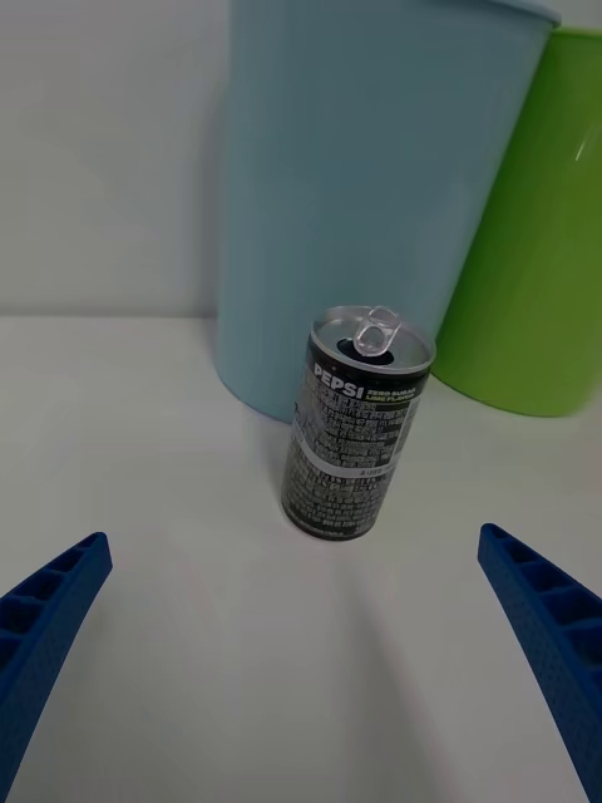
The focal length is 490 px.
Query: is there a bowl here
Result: No
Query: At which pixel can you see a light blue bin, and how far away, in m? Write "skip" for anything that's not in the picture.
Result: x=363, y=188, 0.229 meters
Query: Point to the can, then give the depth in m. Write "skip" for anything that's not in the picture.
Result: x=355, y=436, 0.201 meters
